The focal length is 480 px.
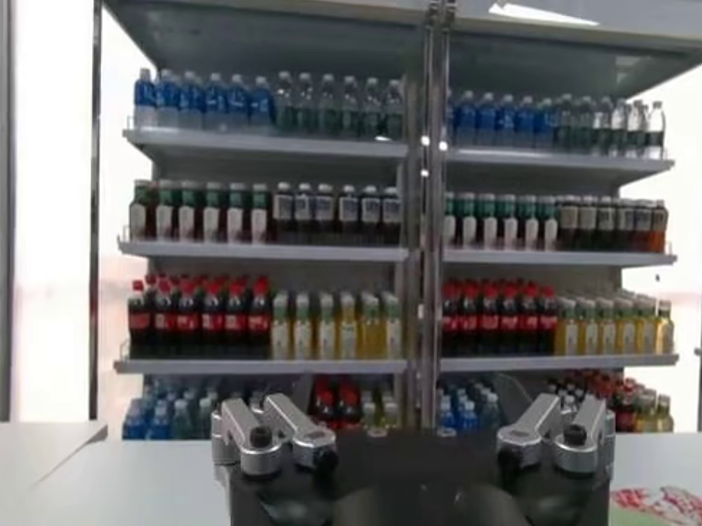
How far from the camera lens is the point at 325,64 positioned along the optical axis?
1717mm

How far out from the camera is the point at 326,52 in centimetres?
163.7

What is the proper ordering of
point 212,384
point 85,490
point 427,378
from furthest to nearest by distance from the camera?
point 212,384 > point 427,378 > point 85,490

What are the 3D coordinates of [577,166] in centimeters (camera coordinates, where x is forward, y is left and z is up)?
(163.7, -79.8, 34.0)

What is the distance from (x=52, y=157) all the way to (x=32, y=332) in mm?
770

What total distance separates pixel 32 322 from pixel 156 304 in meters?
1.056

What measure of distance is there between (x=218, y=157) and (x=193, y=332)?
2.067 feet

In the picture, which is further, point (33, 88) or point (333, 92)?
point (33, 88)

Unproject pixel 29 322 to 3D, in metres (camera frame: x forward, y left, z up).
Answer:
(2.144, 1.413, -0.260)

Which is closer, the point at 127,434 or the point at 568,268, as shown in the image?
the point at 127,434

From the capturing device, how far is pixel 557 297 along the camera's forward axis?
1646 mm

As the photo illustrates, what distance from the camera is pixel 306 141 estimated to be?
1523 millimetres

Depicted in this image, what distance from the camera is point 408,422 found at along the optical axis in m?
1.501

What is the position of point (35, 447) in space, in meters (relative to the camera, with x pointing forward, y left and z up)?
(0.668, 0.435, -0.254)

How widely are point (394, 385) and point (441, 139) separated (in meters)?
0.858

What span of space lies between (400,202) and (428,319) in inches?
15.81

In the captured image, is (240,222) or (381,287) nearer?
(240,222)

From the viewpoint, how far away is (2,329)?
6.676 ft

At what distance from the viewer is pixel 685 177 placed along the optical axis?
7.368 ft

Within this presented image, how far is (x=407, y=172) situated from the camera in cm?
158.0

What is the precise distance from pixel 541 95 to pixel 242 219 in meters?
1.307

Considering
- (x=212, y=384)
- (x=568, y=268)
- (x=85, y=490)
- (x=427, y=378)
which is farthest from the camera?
(x=568, y=268)

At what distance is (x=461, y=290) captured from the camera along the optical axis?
158.7 cm
